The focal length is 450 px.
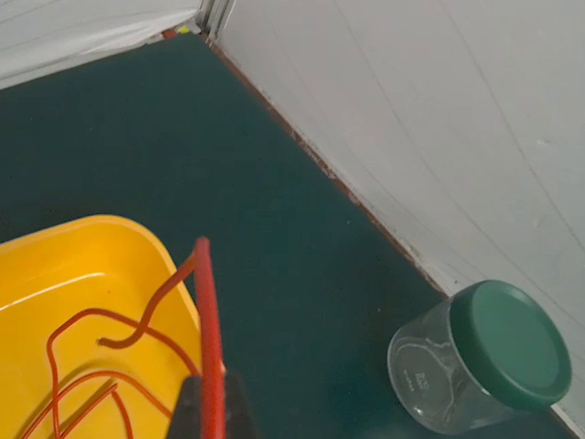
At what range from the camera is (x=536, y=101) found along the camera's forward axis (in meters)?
0.442

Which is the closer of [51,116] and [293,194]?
[51,116]

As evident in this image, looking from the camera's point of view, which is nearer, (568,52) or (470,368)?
(470,368)

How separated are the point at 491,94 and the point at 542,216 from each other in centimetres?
11.8

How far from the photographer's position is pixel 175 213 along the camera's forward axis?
0.427 metres

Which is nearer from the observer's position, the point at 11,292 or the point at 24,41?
the point at 11,292

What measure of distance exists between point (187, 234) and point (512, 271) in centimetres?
33.8

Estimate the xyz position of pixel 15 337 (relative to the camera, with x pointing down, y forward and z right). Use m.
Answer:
(0.080, 0.313, -0.200)

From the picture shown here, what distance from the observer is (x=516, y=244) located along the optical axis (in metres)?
0.517

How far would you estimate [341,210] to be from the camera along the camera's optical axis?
521mm

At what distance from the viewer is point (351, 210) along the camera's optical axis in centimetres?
52.8

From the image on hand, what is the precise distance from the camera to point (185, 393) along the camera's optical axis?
0.297 feet

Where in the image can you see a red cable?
[62, 436]

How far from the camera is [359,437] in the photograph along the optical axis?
0.409 metres

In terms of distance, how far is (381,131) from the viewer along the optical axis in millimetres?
546

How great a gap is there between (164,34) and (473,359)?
1.559 ft

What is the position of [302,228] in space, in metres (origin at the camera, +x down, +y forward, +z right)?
(0.006, 0.486, 0.007)

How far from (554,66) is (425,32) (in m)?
0.111
